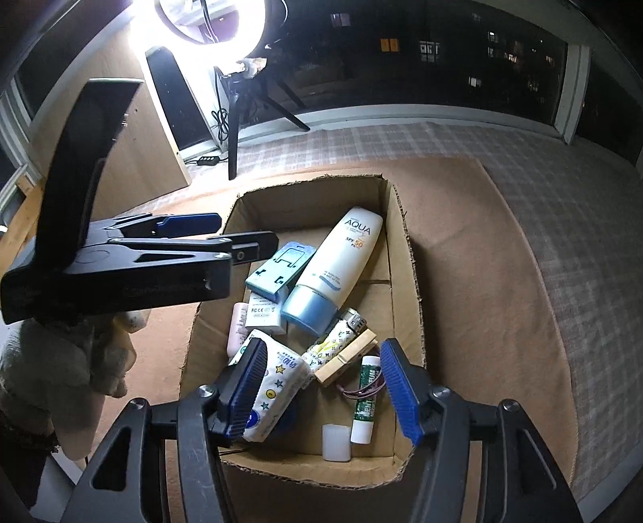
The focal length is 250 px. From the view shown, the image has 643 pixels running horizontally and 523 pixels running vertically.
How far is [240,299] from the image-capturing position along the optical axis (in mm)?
253

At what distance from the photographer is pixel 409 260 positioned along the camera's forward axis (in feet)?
0.59

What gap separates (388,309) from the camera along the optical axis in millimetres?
223

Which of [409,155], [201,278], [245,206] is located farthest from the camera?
[409,155]

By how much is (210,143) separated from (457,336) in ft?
2.04

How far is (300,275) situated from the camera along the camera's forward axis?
9.62 inches

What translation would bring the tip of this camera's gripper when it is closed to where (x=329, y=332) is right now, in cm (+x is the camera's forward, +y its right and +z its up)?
(8.1, 0.5, -0.9)

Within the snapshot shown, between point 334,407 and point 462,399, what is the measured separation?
0.14 metres

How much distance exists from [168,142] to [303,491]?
563 mm

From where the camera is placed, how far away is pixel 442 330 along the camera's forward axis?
0.21m

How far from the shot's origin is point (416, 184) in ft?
1.01

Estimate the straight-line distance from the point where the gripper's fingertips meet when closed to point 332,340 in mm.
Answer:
78

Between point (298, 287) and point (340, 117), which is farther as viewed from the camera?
point (340, 117)

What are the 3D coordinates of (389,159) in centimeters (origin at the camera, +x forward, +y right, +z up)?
(35.3, 10.8, 19.2)

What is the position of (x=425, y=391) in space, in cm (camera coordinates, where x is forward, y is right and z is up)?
(7.6, 3.6, -4.0)

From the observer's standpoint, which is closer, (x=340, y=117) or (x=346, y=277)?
(x=346, y=277)

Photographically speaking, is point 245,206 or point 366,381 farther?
point 245,206

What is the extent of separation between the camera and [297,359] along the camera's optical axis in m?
0.17

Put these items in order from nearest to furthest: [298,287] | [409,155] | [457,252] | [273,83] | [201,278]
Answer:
[201,278], [298,287], [457,252], [409,155], [273,83]

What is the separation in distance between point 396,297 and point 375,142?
312 millimetres

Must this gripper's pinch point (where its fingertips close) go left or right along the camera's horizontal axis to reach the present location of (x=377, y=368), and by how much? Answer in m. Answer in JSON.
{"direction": "right", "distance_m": 0.043}

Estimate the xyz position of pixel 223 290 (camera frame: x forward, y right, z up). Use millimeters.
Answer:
(100, -42, -5)

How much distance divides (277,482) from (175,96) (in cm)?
69.2

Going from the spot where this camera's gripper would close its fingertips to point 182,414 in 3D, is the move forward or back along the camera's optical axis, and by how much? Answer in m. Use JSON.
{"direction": "back", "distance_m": 0.069}

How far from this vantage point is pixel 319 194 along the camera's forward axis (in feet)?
0.85

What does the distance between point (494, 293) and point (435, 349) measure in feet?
0.30

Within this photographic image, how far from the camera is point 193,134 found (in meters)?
0.47
